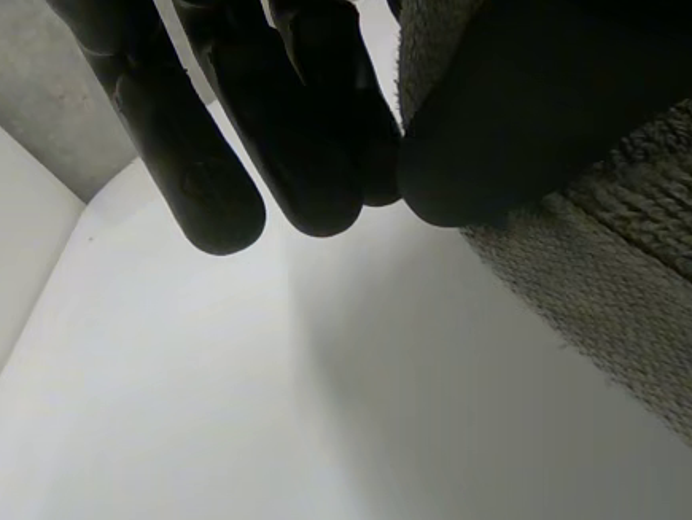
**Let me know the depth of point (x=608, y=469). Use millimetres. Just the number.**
115

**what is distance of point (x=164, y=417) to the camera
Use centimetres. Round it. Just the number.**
23

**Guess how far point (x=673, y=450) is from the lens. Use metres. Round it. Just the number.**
0.11

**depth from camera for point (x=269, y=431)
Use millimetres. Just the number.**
184

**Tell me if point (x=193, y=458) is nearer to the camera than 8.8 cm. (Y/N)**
N

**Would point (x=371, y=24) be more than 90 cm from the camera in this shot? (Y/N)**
N

